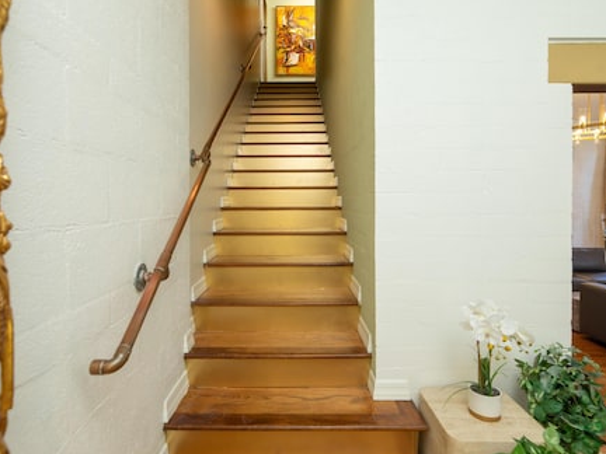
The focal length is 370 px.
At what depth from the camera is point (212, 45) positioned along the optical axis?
256cm

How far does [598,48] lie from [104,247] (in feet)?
7.92

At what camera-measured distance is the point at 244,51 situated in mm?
4144

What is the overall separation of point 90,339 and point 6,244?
47cm

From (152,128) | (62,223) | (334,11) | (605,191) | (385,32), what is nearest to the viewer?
(62,223)

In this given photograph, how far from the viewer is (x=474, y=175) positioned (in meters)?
1.86

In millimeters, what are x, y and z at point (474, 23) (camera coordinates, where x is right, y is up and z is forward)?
(844, 1013, 1792)

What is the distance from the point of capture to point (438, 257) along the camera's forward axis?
1.88 meters

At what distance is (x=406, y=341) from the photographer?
189 centimetres

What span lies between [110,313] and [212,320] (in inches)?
41.6

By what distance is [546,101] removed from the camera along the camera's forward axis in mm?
1832

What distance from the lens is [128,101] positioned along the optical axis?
4.10ft

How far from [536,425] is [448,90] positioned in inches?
59.8

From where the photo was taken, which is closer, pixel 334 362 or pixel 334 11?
pixel 334 362

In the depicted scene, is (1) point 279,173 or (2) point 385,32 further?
(1) point 279,173

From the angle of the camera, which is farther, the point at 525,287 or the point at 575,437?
the point at 525,287

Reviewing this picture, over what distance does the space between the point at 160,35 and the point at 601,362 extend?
392cm

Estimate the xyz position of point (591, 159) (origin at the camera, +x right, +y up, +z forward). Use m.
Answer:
(5.58, 1.35, 7.32)

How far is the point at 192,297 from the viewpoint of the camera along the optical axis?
6.91 ft

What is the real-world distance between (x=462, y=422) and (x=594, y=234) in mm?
7573

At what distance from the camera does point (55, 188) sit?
2.89ft

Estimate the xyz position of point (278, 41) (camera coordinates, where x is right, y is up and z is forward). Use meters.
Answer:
(-0.48, 3.58, 6.84)

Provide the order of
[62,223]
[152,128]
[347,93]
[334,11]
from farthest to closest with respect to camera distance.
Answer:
[334,11] → [347,93] → [152,128] → [62,223]
